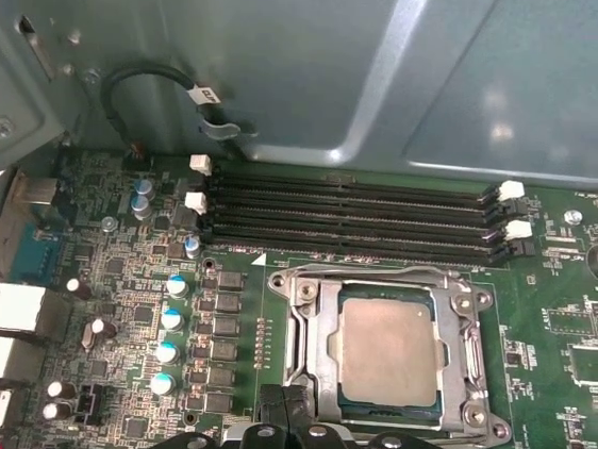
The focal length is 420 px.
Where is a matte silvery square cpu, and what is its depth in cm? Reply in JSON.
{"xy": [387, 349], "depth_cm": 17.5}
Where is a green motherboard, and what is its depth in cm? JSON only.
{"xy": [237, 334], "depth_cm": 18.2}
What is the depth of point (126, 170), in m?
0.212
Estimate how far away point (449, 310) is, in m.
0.184
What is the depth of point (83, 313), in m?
0.185
